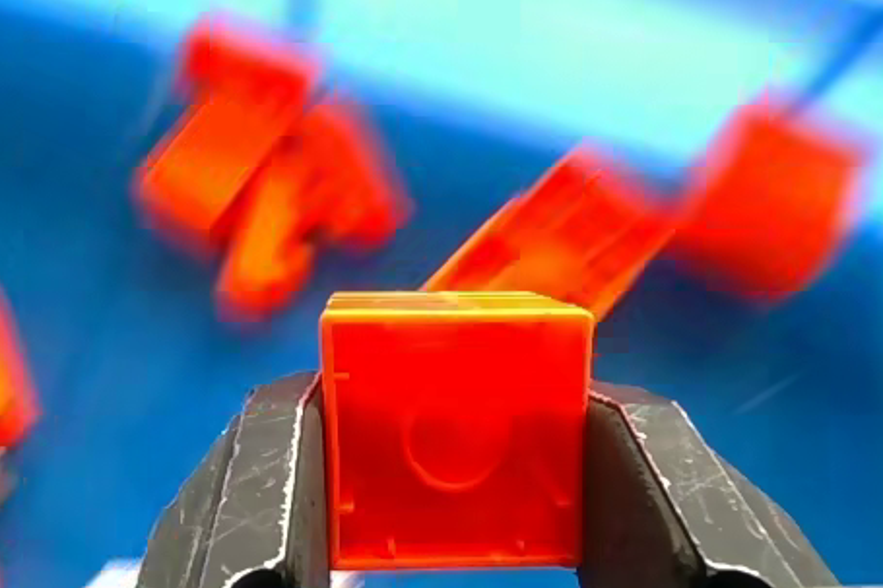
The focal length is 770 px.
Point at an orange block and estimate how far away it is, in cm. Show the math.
Pixel: (453, 429)
Edge pixels: (325, 430), (583, 430)
Size in the image = 583 − 325 = 258 px
Physical size ≈ 3.0 cm
Distance from the camera = focal length × physical size / size in the image = 770 × 3.0 / 258 = 9.0 cm
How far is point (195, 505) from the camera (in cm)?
7.4
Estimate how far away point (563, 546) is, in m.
0.093
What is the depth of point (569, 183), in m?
0.183
